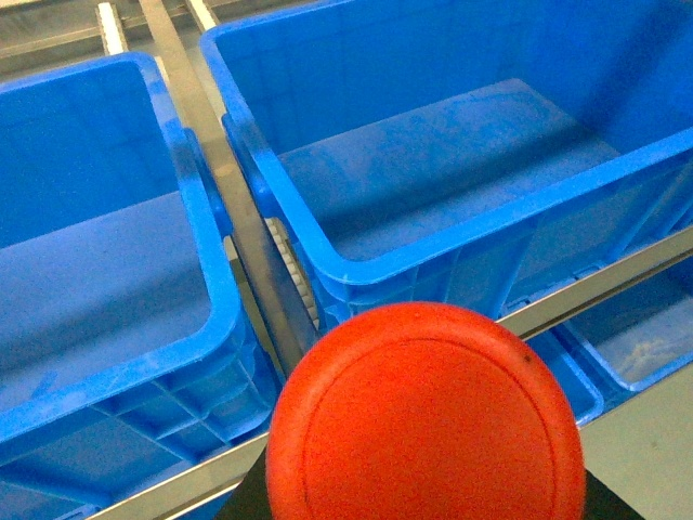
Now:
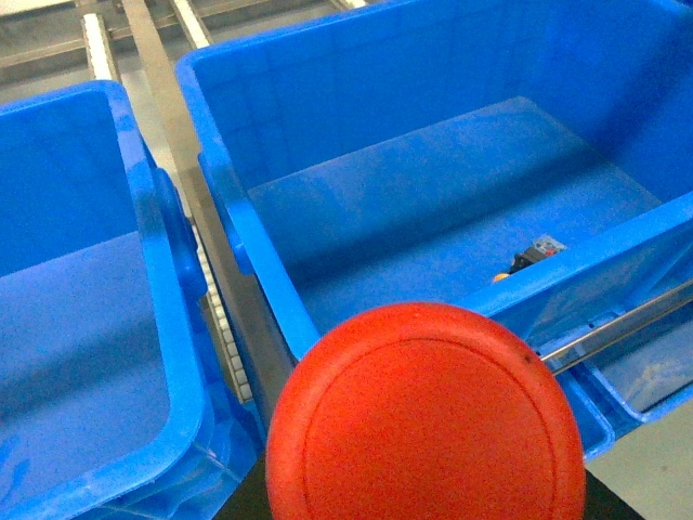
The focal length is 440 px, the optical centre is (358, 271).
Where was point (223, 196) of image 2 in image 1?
[249, 147]
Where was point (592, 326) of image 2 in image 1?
[577, 278]
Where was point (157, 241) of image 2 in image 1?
[192, 182]
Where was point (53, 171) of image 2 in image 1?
[86, 137]
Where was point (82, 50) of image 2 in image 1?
[97, 38]
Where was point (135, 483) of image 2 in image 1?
[186, 361]
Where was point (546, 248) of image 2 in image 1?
hidden
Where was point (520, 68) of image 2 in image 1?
[514, 51]
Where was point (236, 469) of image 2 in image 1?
[259, 389]
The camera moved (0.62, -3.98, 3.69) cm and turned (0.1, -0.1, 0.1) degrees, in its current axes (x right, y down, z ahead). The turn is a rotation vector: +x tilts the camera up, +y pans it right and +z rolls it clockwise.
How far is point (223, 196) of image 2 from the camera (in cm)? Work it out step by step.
Match in image 1: (249, 147)
Lens distortion: small
Without the rotation = (249, 147) rotated by (-0.1, 0.1, -0.1) degrees = (250, 148)
Shift in y = 148 − 196 = -48 px
Pixels from centre = 148 − 271 = -123 px
Depth = (focal length × move down − pixels from centre × move ahead) / shift = (440 × (-3.98) − (-123) × 3.69) / (-48) = (-1751.2 − (-453.87)) / (-48) = -1297.33 / (-48) = 27.0 cm
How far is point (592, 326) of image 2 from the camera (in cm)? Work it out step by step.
Match in image 1: (577, 278)
Lens distortion: small
Without the rotation = (577, 278) rotated by (-0.1, 0.1, -0.1) degrees = (578, 278)
Shift in y = 278 − 326 = -48 px
Pixels from centre = 278 − 271 = 7 px
Depth = (focal length × move down − pixels from centre × move ahead) / shift = (440 × (-3.98) − 7 × 3.69) / (-48) = (-1751.2 − 25.83) / (-48) = -1777.03 / (-48) = 37.0 cm
